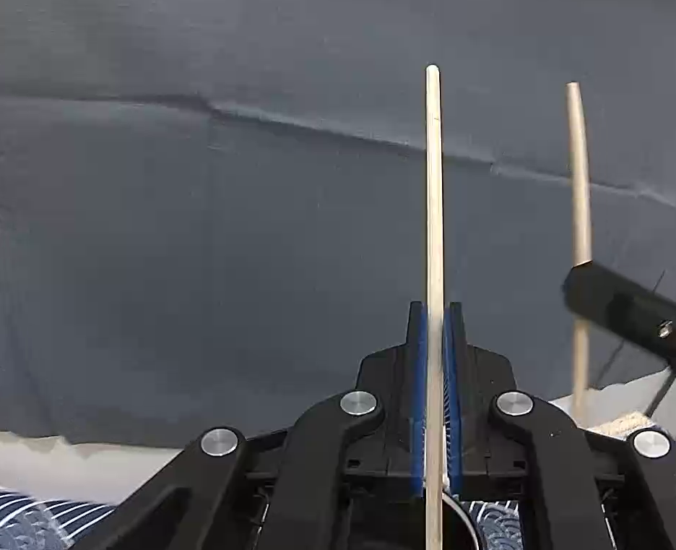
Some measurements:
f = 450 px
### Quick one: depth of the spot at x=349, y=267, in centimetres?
About 32.8 cm

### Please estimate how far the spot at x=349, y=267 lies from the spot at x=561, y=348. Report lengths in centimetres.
About 31.5 cm

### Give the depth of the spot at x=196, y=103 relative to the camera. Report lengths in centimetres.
About 23.8 cm

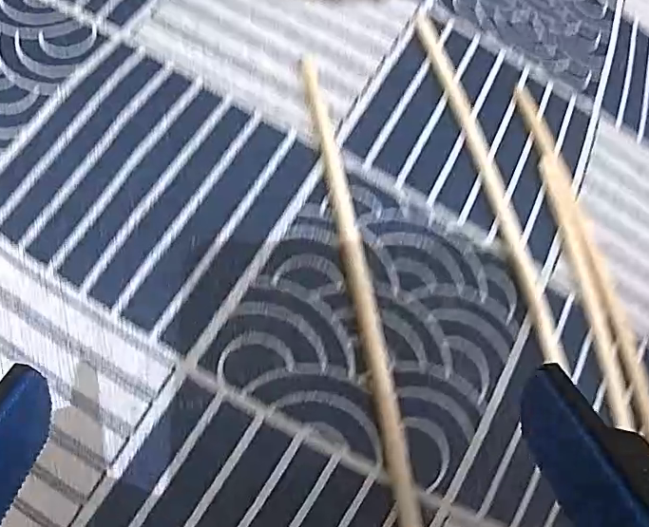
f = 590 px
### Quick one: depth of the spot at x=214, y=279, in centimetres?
About 14.8 cm

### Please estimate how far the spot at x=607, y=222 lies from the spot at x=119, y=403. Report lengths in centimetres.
About 16.0 cm

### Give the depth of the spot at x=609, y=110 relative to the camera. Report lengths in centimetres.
About 20.1 cm

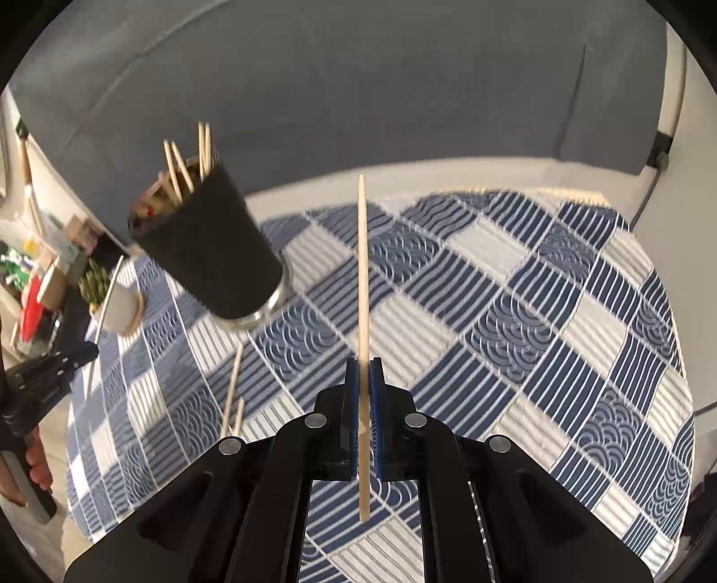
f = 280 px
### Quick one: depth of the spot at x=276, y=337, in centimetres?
About 27.6 cm

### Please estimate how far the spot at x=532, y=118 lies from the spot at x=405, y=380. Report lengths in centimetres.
About 38.8 cm

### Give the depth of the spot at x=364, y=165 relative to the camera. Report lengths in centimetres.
About 37.3 cm

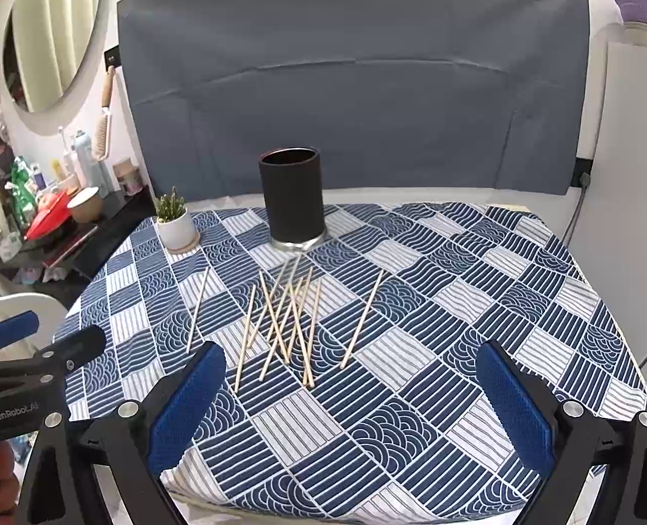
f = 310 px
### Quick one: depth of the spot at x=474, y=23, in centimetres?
About 45.3 cm

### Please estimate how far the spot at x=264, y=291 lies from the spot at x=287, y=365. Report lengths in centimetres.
About 14.8 cm

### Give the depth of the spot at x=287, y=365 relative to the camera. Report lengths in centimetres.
About 36.9 cm

